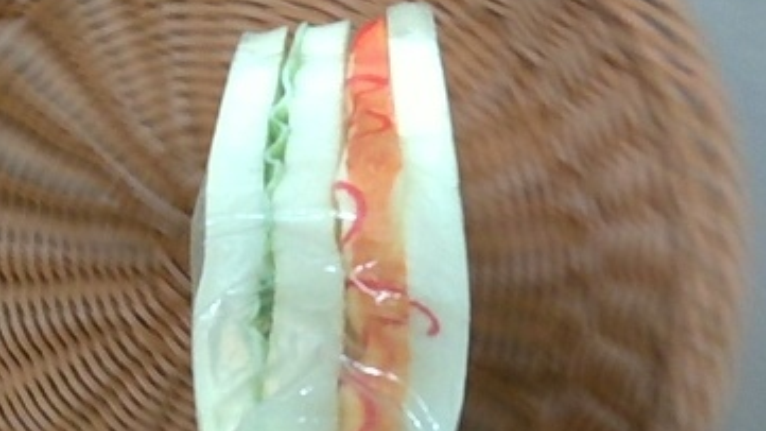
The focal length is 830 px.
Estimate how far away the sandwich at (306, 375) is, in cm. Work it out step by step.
Real size ~ 4.6 cm
Edge pixels: (194, 375), (465, 375)
Size in pixels = 465 - 194 = 271 px
Depth = focal length * real size / size in pixels = 830 * 4.6 / 271 = 14.1 cm
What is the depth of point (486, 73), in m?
0.254
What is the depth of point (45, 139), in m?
0.270
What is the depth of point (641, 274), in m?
0.232
